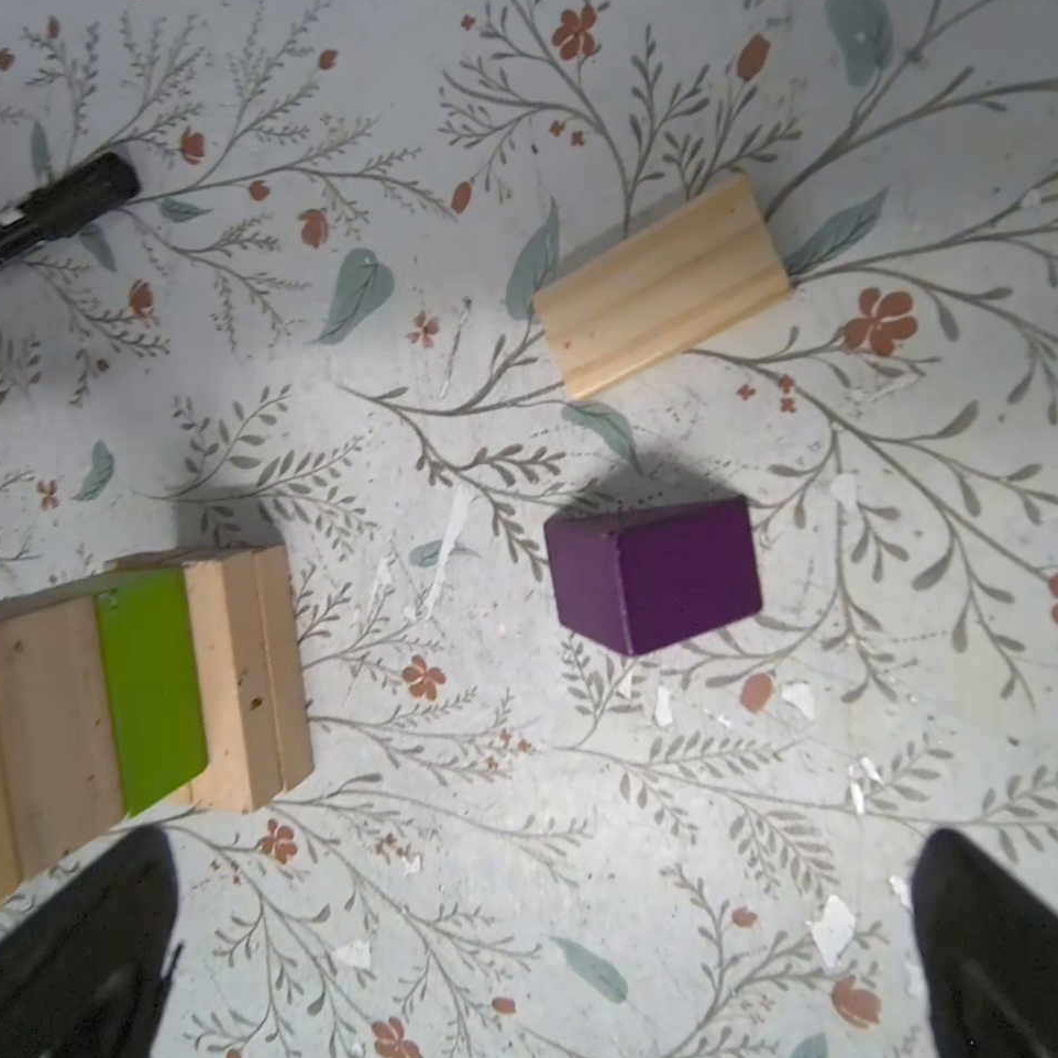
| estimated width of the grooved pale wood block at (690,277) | 1 inch |
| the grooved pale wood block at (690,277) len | 2 inches |
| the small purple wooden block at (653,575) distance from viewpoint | 7 inches |
